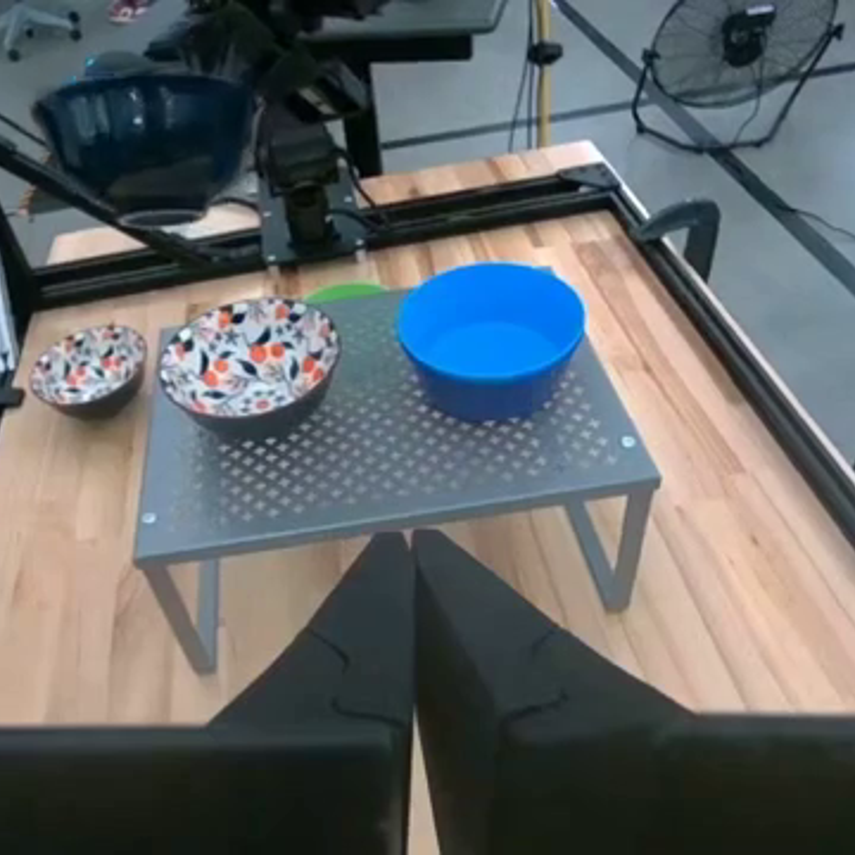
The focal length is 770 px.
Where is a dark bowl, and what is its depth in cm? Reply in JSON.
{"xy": [250, 359], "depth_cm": 54.1}
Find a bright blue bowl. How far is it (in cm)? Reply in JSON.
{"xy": [492, 317], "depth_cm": 54.1}
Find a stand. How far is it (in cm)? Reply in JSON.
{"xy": [834, 34], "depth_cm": 246.1}
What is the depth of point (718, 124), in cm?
274.4
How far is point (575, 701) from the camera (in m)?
0.062
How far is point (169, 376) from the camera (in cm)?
50.5
